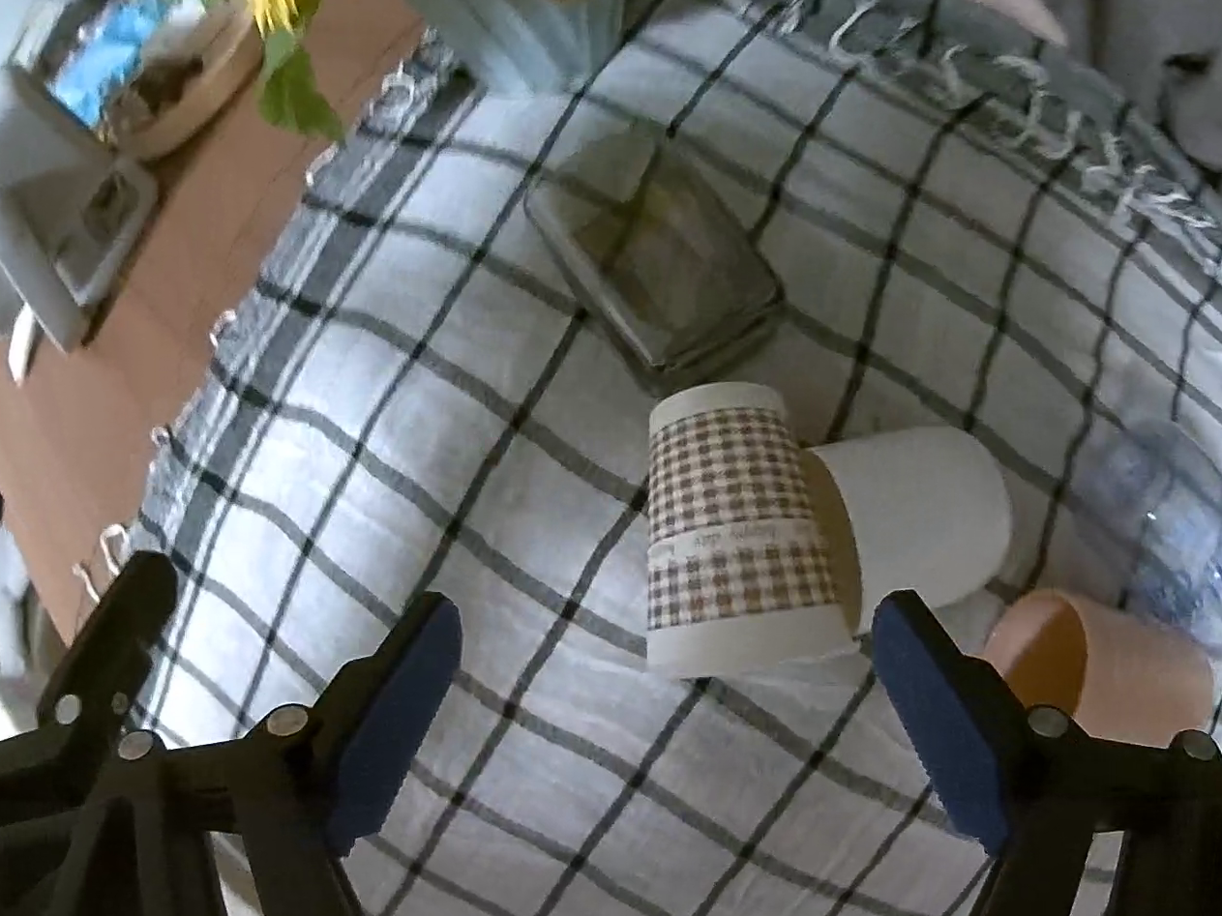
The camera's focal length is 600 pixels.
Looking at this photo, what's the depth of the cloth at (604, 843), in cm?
approximately 21.0 cm
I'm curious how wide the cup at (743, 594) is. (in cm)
approximately 5.2 cm
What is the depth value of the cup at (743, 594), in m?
approximately 0.164 m
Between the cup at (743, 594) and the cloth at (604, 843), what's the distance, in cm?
approximately 14.5 cm
